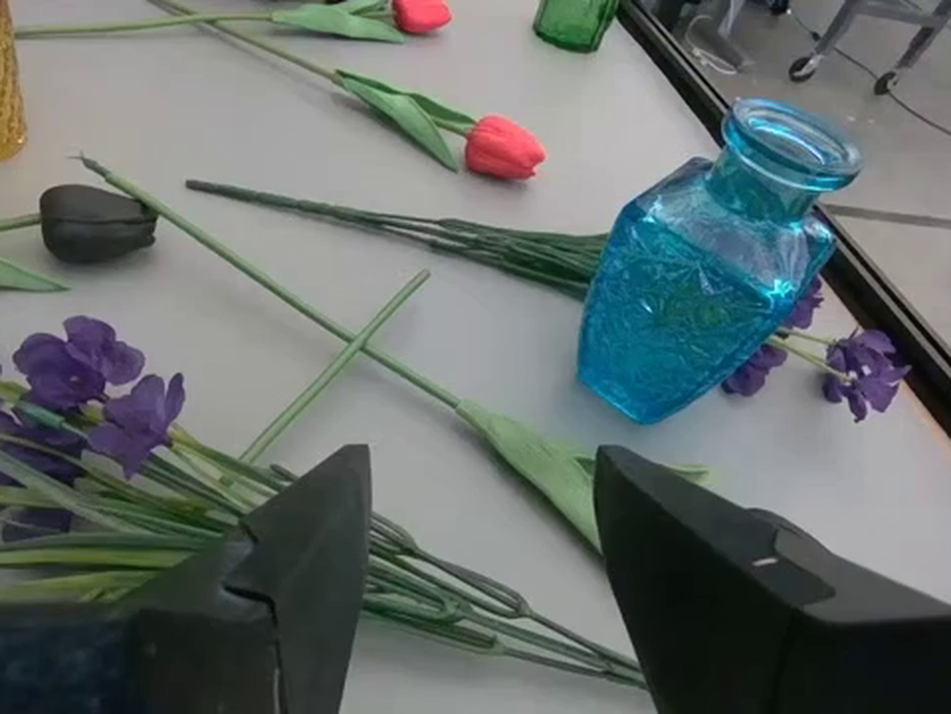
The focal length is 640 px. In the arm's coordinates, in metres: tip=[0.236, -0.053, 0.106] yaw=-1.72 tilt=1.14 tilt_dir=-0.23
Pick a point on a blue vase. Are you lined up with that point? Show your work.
Blue vase: at (722, 244)
Where the gripper would land if lowered straight down: (395, 680)
Offset right in the image ≈ 0.092 m
Offset up in the image ≈ 0.114 m
Image right, in the arm's axes = (cos(yaw), sin(yaw)) = (cos(-1.72), sin(-1.72)) = (-0.149, -0.989)
Image up, in the arm's axes = (-sin(yaw), cos(yaw)) = (0.989, -0.149)
Move = offset right * image right + offset up * image up = 0.092 * (-0.149, -0.989) + 0.114 * (0.989, -0.149) = (0.099, -0.108) m
Target = tip + move = (0.236, -0.053) + (0.099, -0.108) = (0.335, -0.161) m
Distance to move = sqrt(0.099^2 + (-0.108)^2) = 0.147 m
Lined up (within 0.02 m)? 0.147 >= 0.02, so no
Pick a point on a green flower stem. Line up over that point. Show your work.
Green flower stem: at (355, 346)
Where the gripper would land if lowered straight down: (395, 680)
Offset right in the image ≈ -0.023 m
Offset up in the image ≈ 0.124 m
Image right, in the arm's axes = (cos(yaw), sin(yaw)) = (cos(-1.72), sin(-1.72)) = (-0.149, -0.989)
Image up, in the arm's axes = (-sin(yaw), cos(yaw)) = (0.989, -0.149)
Move = offset right * image right + offset up * image up = -0.023 * (-0.149, -0.989) + 0.124 * (0.989, -0.149) = (0.126, 0.004) m
Target = tip + move = (0.236, -0.053) + (0.126, 0.004) = (0.362, -0.049) m
Distance to move = sqrt(0.126^2 + 0.004^2) = 0.126 m
Lined up to begin with (within 0.02 m)? 0.126 >= 0.02, so no
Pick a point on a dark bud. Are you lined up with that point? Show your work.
Dark bud: at (96, 225)
Where the gripper would land if lowered straight down: (395, 680)
Offset right in the image ≈ -0.133 m
Offset up in the image ≈ 0.156 m
Image right, in the arm's axes = (cos(yaw), sin(yaw)) = (cos(-1.72), sin(-1.72)) = (-0.149, -0.989)
Image up, in the arm's axes = (-sin(yaw), cos(yaw)) = (0.989, -0.149)
Move = offset right * image right + offset up * image up = -0.133 * (-0.149, -0.989) + 0.156 * (0.989, -0.149) = (0.174, 0.108) m
Target = tip + move = (0.236, -0.053) + (0.174, 0.108) = (0.410, 0.055) m
Distance to move = sqrt(0.174^2 + 0.108^2) = 0.205 m
Lined up (within 0.02 m)? 0.205 >= 0.02, so no
